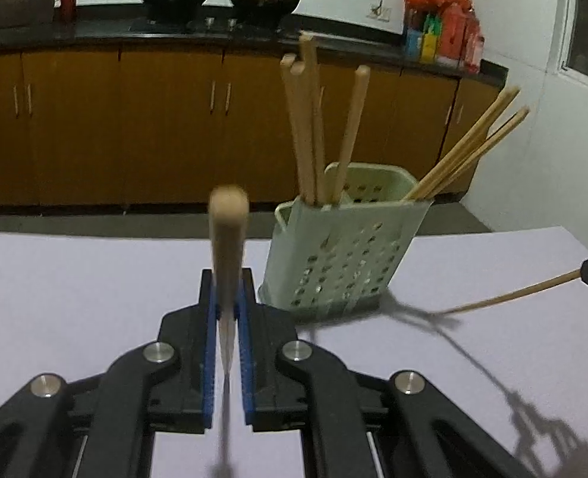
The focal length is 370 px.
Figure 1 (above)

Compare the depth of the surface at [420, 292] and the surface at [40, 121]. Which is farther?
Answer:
The surface at [40, 121], it's more distant.
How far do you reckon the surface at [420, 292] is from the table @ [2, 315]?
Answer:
Approximately 47.5 cm.
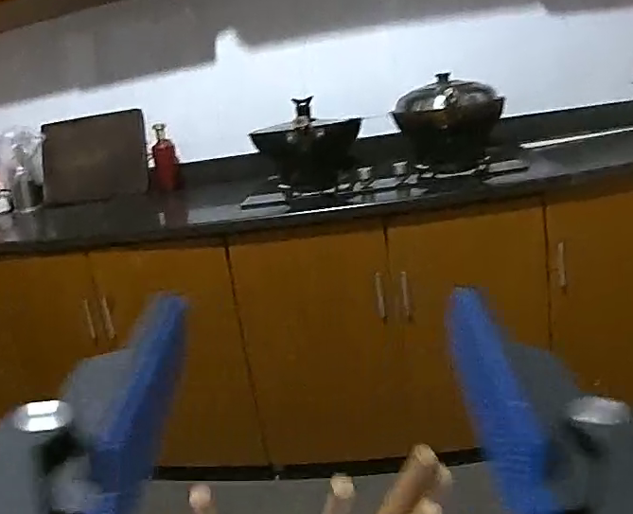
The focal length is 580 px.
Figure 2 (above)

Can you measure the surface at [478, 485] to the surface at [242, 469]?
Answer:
approx 66.6 cm
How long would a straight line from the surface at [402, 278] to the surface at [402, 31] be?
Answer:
My estimate is 87.8 cm.
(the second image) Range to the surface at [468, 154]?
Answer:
Approximately 156.0 cm.
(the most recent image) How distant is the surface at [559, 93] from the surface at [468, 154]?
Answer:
I get 51.4 cm.
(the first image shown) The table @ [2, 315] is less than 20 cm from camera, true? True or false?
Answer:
false
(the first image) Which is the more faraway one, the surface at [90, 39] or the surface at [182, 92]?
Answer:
The surface at [182, 92], it's more distant.
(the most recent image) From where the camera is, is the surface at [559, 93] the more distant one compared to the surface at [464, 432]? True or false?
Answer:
true
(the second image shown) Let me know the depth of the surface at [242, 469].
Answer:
It's roughly 163.9 cm from the lens.
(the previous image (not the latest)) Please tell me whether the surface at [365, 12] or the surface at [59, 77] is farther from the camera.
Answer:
That's the surface at [365, 12].
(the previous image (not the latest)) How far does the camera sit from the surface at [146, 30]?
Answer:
It's roughly 115.2 cm from the lens.
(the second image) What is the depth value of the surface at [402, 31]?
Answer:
The depth is 178.7 cm.
